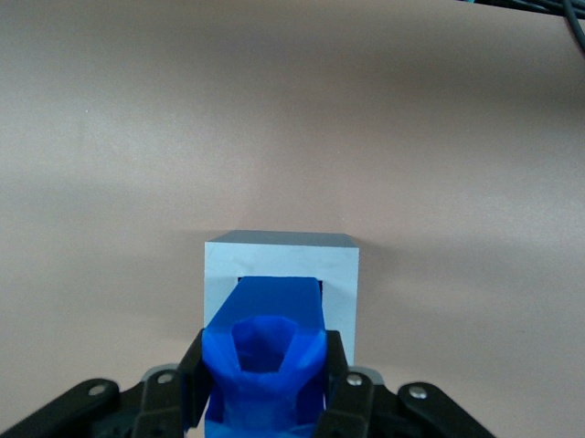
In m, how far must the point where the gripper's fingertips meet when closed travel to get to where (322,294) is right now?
0.058

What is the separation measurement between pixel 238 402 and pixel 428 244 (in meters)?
0.215

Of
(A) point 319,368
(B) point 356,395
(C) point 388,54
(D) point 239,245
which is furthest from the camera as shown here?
(C) point 388,54

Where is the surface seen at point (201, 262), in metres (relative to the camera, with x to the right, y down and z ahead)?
(-0.078, 0.035, 0.288)

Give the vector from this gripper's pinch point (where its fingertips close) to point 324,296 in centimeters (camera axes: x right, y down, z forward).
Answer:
(2.6, -0.8, 5.3)

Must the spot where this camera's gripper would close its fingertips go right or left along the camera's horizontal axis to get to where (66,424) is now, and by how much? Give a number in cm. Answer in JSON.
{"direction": "left", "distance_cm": 4.8}

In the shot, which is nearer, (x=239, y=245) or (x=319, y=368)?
(x=319, y=368)

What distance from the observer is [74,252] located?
0.949 ft

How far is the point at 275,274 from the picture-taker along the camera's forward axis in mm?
207

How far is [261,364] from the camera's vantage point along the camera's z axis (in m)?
0.140

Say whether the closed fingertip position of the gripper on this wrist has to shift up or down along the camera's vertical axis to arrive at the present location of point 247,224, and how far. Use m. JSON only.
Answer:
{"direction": "up", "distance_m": 0.050}

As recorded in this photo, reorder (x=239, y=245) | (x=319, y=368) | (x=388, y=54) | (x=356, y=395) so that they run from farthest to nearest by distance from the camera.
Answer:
(x=388, y=54) → (x=239, y=245) → (x=319, y=368) → (x=356, y=395)

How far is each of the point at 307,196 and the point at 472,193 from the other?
133mm

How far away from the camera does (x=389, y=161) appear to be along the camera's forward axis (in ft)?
0.928

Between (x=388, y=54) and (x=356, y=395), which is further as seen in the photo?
(x=388, y=54)

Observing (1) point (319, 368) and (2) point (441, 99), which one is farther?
(2) point (441, 99)

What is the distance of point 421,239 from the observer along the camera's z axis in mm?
284

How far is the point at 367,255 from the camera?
0.286 m

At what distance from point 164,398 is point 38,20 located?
0.331 m

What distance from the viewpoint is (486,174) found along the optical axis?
11.12 inches

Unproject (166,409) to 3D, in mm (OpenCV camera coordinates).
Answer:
(-33, 48, 88)

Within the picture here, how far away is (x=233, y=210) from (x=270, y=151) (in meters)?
0.056

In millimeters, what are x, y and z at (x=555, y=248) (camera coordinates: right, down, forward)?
(210, 24, 283)

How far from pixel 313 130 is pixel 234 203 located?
86 mm

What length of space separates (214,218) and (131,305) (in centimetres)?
10.1

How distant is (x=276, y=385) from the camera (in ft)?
0.382

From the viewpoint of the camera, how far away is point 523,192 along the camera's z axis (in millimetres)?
282
